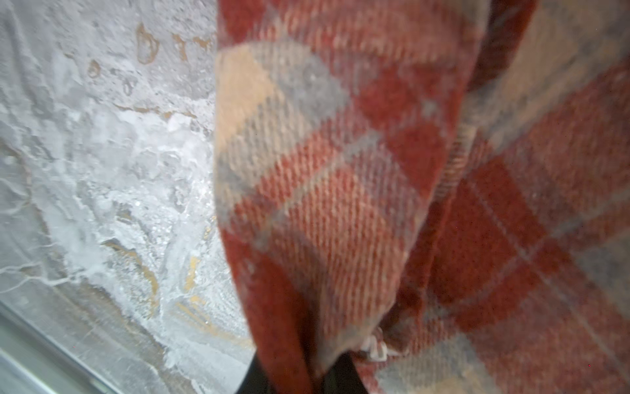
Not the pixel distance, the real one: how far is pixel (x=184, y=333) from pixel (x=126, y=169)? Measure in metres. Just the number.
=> 0.099
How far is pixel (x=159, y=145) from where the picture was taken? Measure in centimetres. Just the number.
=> 11.7
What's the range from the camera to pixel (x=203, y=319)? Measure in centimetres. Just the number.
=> 13.4
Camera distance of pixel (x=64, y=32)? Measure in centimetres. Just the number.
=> 11.3
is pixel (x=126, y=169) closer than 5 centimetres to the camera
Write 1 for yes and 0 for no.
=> 0
